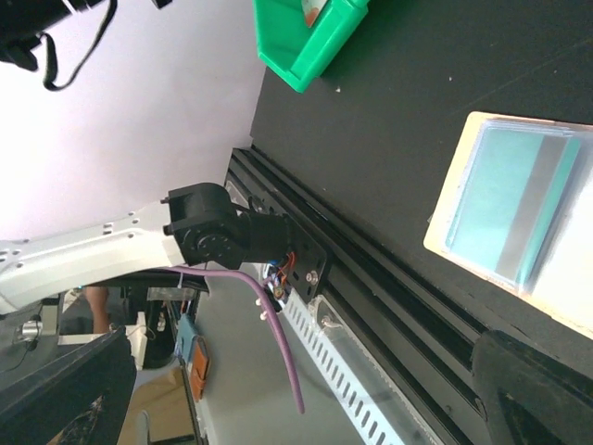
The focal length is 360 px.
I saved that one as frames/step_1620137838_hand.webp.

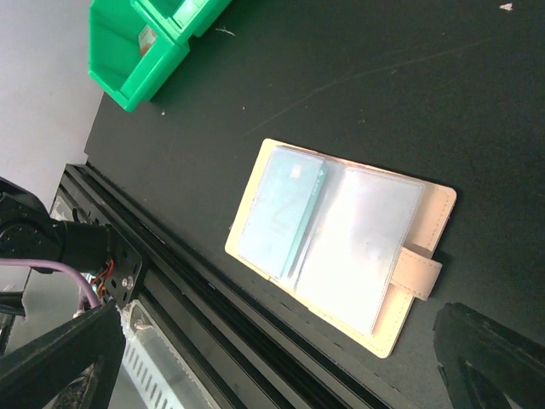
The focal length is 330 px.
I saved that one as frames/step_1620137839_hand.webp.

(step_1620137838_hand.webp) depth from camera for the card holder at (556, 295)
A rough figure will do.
20 centimeters.
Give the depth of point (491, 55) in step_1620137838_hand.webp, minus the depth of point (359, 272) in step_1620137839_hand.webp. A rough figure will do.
5 centimeters.
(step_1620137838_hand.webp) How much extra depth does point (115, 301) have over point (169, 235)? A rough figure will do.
93 centimeters.
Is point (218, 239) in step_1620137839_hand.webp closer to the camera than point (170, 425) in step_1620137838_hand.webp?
Yes.
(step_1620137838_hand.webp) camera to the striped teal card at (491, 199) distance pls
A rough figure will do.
23 centimeters.
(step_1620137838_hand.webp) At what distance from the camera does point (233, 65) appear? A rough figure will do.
64 centimeters.
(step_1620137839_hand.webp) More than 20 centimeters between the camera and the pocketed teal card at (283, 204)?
Yes.
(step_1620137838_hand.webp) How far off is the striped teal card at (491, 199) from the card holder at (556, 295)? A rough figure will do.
7 centimeters.
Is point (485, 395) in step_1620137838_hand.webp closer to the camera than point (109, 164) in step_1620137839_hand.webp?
Yes.
